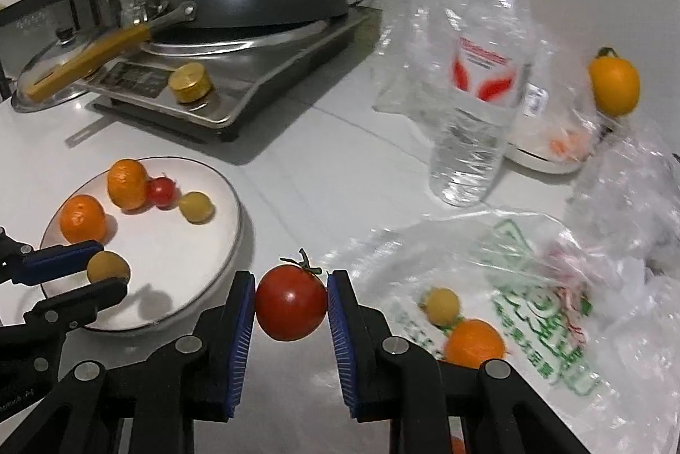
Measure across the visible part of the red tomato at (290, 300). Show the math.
True span ≈ 3.1 cm
Opposite edges: (261, 329), (322, 270)
Span in pixels = √((322 − 261)² + (329 − 270)²) = 85 px
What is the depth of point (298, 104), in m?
0.433
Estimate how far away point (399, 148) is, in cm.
36.0
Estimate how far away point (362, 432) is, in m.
0.160
